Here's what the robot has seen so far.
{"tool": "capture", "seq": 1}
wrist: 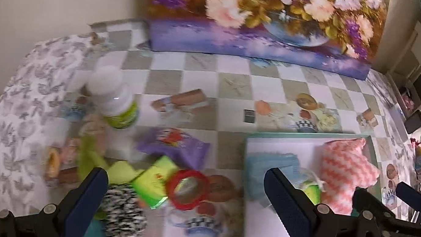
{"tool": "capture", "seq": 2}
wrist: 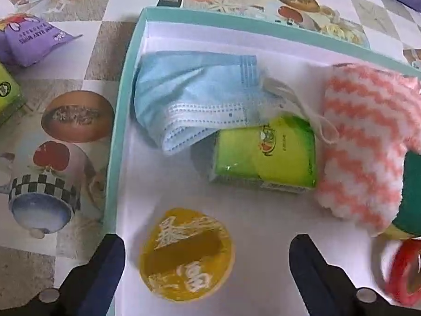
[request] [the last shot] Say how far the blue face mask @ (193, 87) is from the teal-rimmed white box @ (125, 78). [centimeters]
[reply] About 4.2 cm apart.
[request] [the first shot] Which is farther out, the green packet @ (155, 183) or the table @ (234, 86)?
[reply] That would be the table.
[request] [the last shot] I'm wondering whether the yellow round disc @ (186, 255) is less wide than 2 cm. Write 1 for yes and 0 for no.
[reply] 0
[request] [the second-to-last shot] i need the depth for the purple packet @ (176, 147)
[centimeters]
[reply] The depth is 23.6 cm.
